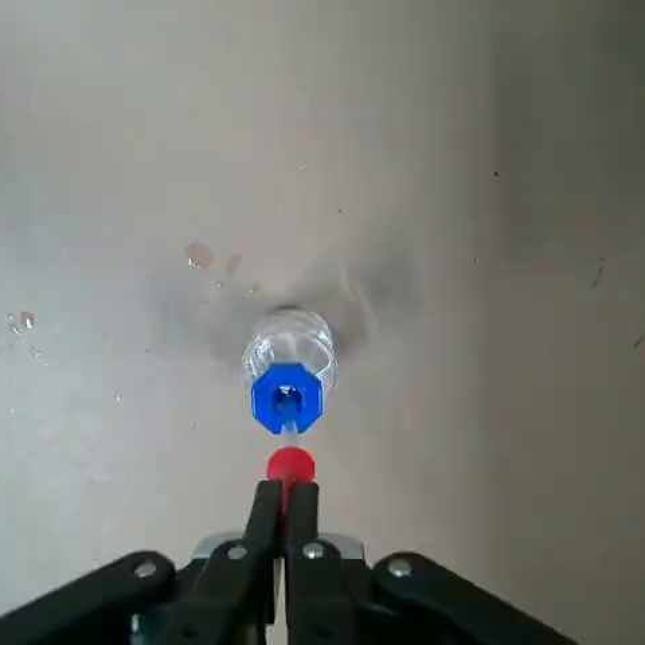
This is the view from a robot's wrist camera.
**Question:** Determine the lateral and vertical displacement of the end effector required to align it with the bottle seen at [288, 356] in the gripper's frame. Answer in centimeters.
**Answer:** You'd move 0.8 cm left and 2.4 cm up.

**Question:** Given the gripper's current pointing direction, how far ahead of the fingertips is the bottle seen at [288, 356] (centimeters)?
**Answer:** I'd say 12.0 cm.

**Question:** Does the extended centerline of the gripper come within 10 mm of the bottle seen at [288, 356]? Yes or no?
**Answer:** no

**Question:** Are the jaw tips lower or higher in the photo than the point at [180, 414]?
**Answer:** In the photo, the jaw tips appear lower than the point at [180, 414].

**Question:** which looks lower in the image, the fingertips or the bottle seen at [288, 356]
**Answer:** The fingertips are lower in the image.

